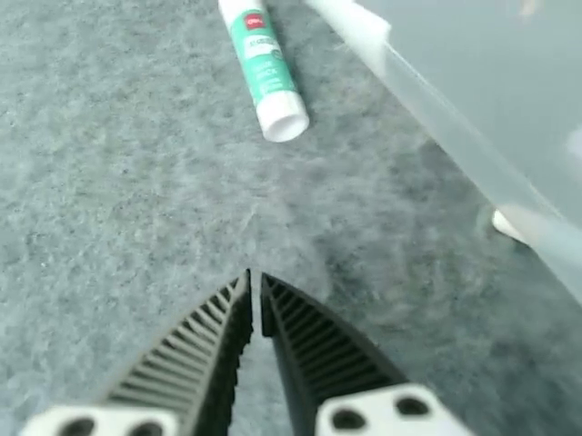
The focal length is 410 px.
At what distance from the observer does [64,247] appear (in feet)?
0.581

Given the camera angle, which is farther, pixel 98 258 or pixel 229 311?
pixel 98 258

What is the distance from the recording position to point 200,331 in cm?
10.0

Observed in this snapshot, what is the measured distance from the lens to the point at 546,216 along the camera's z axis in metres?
0.134

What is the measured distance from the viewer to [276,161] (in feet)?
0.533

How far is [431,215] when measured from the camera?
0.143m

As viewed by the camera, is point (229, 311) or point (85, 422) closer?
point (85, 422)

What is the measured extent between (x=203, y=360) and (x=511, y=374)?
0.317ft

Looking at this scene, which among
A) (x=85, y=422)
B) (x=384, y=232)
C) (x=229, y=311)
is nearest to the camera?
(x=85, y=422)

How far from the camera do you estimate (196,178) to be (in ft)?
0.557

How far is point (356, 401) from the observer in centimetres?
7.4

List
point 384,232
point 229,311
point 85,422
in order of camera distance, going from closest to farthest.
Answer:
point 85,422 → point 229,311 → point 384,232

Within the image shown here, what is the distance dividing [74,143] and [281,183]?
0.341ft

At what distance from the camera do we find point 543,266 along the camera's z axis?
132 millimetres

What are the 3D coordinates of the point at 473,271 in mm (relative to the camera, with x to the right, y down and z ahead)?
(60, 16, 136)

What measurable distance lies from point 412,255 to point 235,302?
0.212 ft

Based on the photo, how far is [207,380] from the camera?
84mm

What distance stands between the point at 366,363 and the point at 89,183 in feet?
0.487

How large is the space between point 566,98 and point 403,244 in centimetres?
7.5

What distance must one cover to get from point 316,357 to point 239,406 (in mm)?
68

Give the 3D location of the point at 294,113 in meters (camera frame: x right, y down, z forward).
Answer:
(0.001, -0.041, 0.155)

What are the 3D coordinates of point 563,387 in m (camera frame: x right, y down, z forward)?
(0.082, 0.050, 0.123)
